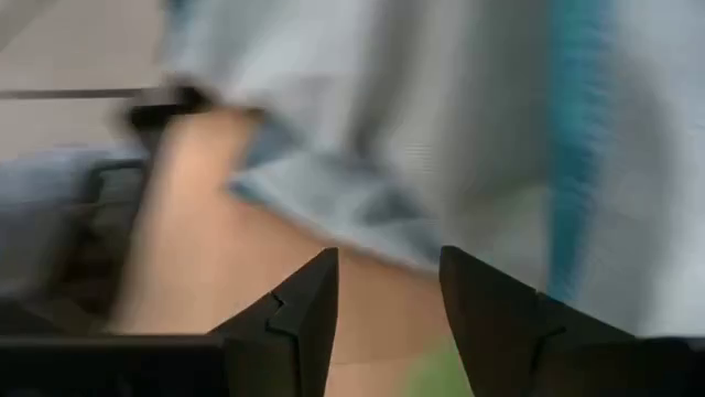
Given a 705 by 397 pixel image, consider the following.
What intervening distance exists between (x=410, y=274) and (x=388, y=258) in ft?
0.046

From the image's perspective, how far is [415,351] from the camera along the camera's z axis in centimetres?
15.9

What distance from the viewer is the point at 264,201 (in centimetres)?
20.2

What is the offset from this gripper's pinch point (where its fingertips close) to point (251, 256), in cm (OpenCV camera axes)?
(-6.4, 1.0, 7.8)

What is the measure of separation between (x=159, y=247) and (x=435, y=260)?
0.473 ft

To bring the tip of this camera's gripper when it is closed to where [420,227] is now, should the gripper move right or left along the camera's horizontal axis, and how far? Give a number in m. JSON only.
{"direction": "right", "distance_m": 0.023}

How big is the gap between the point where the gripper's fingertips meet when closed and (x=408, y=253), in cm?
7.1

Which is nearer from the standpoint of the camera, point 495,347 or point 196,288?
point 495,347

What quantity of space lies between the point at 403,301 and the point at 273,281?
0.214 ft

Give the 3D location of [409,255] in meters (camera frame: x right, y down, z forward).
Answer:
(0.027, 0.027, 0.177)

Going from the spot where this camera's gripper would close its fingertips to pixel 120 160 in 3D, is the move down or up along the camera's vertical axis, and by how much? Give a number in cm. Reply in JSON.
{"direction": "up", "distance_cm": 4.4}

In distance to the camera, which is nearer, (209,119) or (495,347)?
(495,347)

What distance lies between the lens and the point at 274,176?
206mm

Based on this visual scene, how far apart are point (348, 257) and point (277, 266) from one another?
1.47 inches

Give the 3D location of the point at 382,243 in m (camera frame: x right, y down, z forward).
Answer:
(0.014, 0.021, 0.180)

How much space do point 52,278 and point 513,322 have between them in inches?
5.92

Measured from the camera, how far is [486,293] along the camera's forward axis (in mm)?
76

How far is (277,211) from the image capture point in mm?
207

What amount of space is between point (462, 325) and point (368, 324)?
0.275 ft

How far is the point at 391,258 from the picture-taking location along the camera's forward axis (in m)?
0.188

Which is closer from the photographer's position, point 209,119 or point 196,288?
point 196,288

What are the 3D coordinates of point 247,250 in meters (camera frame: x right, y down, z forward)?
(-0.057, 0.026, 0.189)

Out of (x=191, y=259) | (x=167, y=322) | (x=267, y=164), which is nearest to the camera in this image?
(x=167, y=322)

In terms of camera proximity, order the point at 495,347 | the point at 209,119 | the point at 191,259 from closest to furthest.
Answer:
the point at 495,347 → the point at 191,259 → the point at 209,119

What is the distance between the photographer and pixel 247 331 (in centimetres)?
5.8

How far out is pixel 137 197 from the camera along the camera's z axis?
20.8 cm

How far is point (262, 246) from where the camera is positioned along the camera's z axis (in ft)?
0.628
